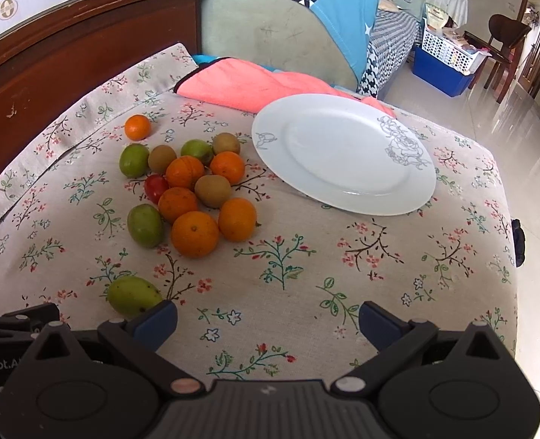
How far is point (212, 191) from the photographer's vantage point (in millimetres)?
219

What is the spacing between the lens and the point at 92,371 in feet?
0.167

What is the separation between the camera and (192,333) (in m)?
0.168

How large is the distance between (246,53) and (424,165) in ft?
1.275

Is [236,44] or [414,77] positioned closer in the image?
[236,44]

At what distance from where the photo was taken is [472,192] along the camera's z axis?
289 mm

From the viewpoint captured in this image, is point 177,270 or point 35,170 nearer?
point 177,270

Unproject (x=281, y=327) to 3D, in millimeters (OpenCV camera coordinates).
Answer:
(8, 71, 175)

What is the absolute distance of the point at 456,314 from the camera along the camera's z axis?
0.187 meters

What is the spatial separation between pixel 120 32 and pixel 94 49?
0.051 meters

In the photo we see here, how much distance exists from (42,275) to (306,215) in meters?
0.237

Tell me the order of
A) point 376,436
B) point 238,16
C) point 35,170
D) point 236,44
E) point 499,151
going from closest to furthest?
point 376,436
point 35,170
point 238,16
point 236,44
point 499,151

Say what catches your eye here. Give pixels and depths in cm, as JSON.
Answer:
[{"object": "single small orange", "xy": [137, 127], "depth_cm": 27.6}, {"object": "lone green oval fruit", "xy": [132, 295], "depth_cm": 15.6}, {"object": "floral-print tablecloth", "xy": [290, 255], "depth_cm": 20.8}, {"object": "grey rose motif", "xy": [405, 148], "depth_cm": 30.0}]

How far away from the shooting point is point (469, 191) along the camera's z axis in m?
0.288

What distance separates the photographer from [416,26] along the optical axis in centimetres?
123.4

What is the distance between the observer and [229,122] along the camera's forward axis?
319mm

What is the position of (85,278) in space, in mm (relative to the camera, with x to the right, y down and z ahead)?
(-145, 44, 183)

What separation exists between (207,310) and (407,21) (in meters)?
1.657
